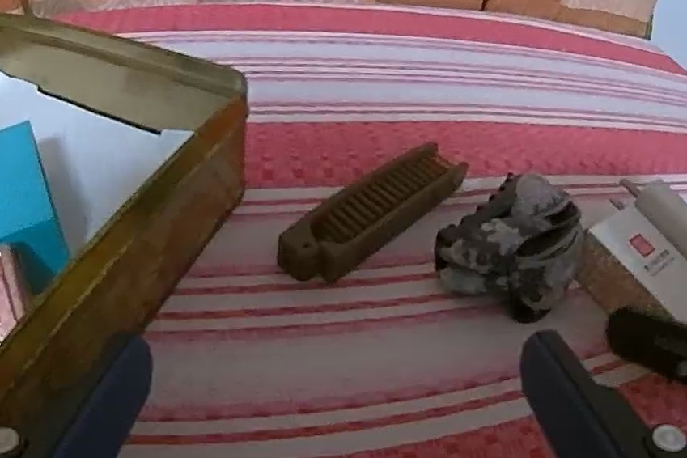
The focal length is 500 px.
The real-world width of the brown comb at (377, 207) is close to 2.8 centimetres.
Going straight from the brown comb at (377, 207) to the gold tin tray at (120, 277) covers 10.4 centimetres.
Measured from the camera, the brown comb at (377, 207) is 19.6 centimetres away.
